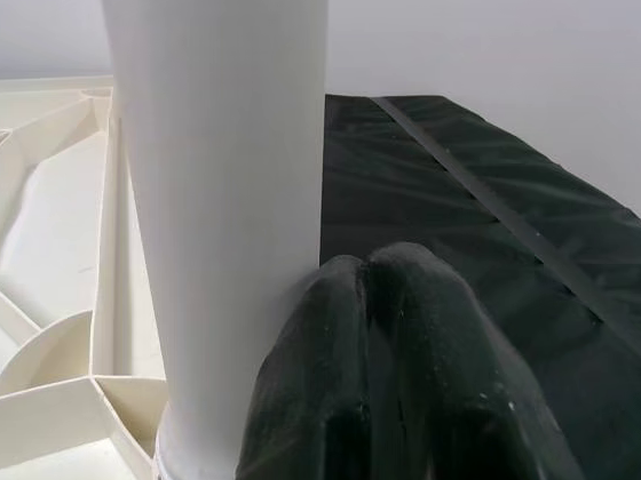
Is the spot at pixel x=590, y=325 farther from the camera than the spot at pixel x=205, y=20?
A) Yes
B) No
A

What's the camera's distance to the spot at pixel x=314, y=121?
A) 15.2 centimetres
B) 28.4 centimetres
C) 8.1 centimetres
C

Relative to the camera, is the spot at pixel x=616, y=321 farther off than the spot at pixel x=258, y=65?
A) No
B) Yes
B

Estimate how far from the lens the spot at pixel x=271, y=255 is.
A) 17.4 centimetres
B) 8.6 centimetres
B

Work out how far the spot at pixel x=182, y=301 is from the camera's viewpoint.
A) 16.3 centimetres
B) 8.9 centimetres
B

